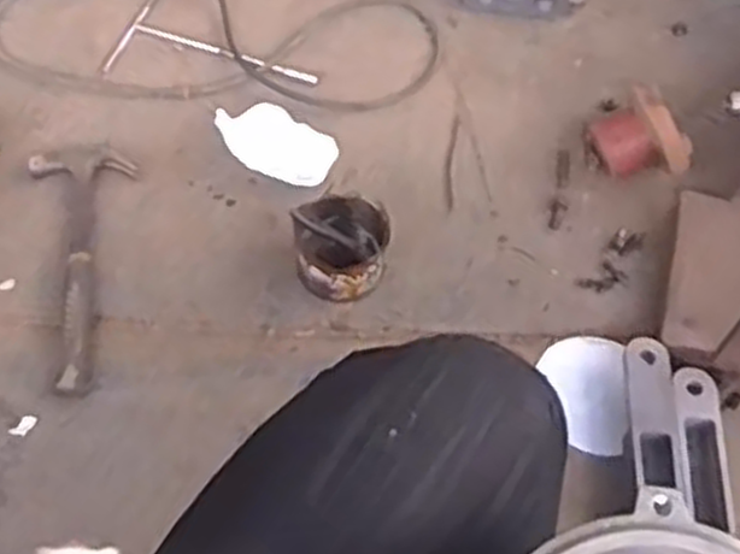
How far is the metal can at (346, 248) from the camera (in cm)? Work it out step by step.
Edges: (340, 194), (340, 302)
Real size: about 12.0 cm
Size in the image = 302 - 194 = 108 px
Focal length: about 930 px
Distance from the camera = focal length * real size / size in the image = 930 * 12.0 / 108 = 103.3 cm
